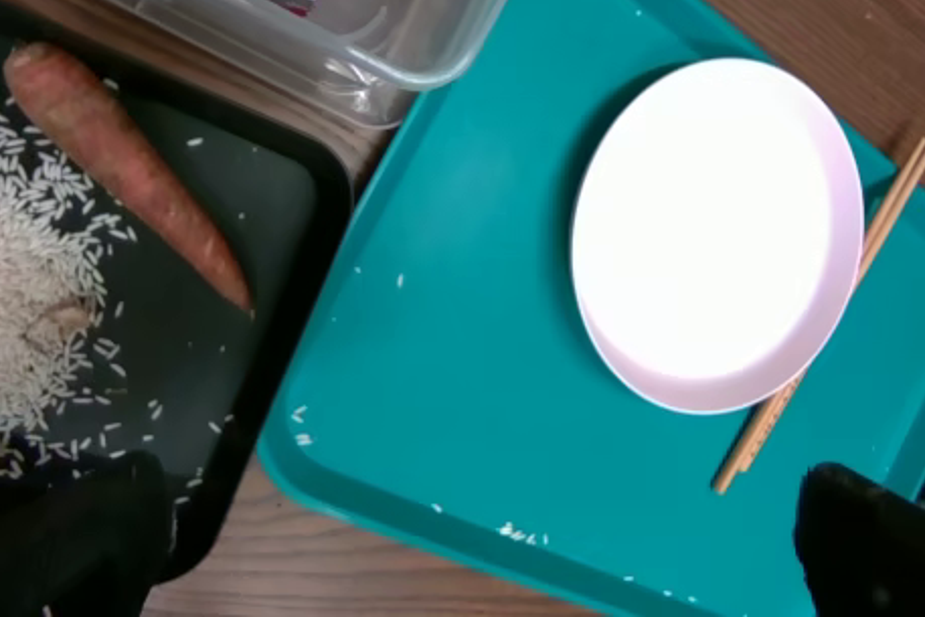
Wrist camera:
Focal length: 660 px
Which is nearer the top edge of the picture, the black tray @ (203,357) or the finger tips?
the black tray @ (203,357)
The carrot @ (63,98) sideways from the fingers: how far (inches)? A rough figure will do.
left: 6
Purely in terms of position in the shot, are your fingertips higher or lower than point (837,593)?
higher
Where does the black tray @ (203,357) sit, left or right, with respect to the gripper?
left
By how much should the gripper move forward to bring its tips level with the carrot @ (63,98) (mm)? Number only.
162
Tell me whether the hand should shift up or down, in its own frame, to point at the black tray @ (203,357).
down
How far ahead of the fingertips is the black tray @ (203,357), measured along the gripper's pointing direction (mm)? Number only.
164
